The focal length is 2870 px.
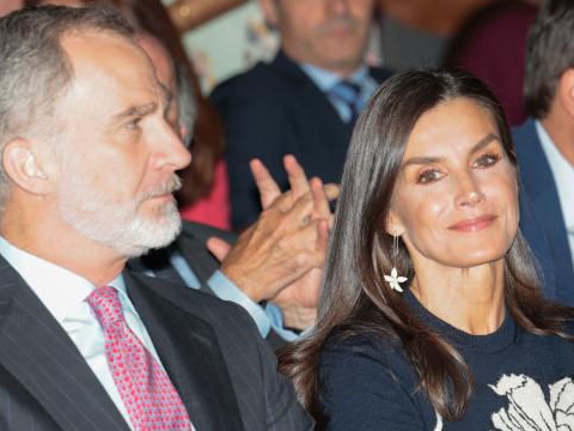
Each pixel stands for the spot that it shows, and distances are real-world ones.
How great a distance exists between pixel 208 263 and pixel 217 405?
1.66 meters

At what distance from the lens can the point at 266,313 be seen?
6508 mm

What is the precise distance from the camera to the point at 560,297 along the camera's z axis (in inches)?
270

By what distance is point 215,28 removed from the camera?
10366 millimetres

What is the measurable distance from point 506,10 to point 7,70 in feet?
19.8

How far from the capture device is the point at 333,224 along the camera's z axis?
225 inches

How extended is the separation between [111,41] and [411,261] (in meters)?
0.83

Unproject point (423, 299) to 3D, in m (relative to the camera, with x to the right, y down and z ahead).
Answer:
(0.27, 0.16, 5.60)

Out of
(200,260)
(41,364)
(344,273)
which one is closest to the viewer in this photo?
(41,364)

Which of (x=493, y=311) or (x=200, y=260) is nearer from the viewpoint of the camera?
(x=493, y=311)

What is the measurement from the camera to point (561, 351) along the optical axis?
5.64m

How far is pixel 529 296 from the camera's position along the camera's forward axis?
5843mm

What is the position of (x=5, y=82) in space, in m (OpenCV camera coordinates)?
(-0.48, -0.23, 4.93)

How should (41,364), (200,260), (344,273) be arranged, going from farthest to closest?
(200,260)
(344,273)
(41,364)

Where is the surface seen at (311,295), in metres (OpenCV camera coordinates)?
(0.06, 0.18, 6.62)

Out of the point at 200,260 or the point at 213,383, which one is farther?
the point at 200,260

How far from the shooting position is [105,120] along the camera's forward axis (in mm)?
5037

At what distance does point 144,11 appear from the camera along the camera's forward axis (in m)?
7.69

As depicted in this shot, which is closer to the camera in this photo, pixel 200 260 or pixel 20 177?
pixel 20 177

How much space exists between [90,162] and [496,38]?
572cm

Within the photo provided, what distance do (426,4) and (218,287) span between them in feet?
18.1

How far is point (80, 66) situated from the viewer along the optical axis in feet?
16.5

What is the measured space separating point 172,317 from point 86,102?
0.53m
